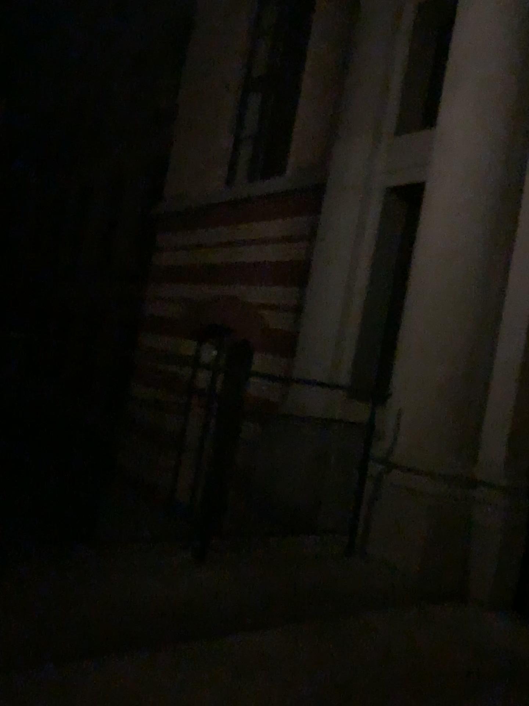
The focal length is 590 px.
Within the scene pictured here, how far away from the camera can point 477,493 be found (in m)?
3.62

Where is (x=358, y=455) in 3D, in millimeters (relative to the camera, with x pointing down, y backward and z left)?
(687, -3727, -594)

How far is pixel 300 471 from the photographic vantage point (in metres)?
3.44

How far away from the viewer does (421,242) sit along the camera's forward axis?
12.9 feet

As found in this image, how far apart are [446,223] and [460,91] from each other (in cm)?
89

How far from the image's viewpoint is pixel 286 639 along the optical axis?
264 centimetres

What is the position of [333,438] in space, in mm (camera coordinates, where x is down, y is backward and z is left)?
(559, -3572, -420)

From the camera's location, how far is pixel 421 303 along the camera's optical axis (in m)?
3.90

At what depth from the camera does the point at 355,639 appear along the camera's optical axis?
2.76 m

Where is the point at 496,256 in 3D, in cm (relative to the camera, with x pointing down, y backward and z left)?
(-56, -378, -148)

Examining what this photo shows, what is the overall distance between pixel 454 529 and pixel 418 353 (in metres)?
1.11

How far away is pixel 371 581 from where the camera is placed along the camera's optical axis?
130 inches

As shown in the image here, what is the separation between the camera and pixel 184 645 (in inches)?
96.1

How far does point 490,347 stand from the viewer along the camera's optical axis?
12.7 feet

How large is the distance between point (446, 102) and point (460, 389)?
1.90 meters

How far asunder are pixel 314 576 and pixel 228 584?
0.56 metres
